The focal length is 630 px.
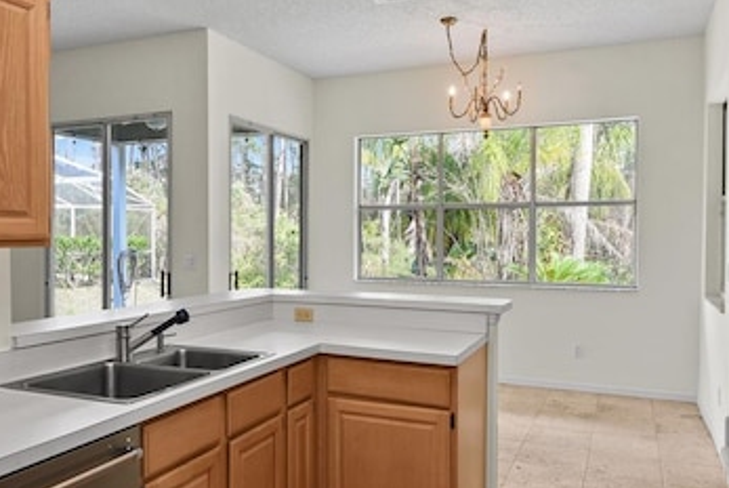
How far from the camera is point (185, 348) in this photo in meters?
2.65

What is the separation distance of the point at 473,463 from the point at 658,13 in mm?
3513

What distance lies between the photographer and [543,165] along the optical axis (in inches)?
229

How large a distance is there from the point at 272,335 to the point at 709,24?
13.3 ft

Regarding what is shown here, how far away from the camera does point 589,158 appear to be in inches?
221

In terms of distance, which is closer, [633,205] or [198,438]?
[198,438]

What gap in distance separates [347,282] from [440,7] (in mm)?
2998

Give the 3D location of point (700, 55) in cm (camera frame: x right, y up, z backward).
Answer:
(269, 151, -512)

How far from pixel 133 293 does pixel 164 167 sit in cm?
112

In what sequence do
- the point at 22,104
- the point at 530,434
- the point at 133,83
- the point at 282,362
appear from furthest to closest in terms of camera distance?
1. the point at 133,83
2. the point at 530,434
3. the point at 282,362
4. the point at 22,104

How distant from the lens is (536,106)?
5.68 meters

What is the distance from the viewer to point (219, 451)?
2163 millimetres

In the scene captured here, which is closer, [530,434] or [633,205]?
[530,434]

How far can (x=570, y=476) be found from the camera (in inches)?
146

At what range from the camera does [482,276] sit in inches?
238

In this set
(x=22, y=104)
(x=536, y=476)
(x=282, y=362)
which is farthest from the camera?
(x=536, y=476)

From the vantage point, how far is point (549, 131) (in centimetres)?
575

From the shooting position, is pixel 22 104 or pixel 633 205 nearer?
pixel 22 104

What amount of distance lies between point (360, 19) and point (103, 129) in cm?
245

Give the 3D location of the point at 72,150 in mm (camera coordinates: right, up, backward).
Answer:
(-2633, 845, -5599)

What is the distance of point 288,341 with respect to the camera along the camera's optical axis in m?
2.83

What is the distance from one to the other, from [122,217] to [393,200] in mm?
2585

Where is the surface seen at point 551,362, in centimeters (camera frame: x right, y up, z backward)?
(165, -105, -570)
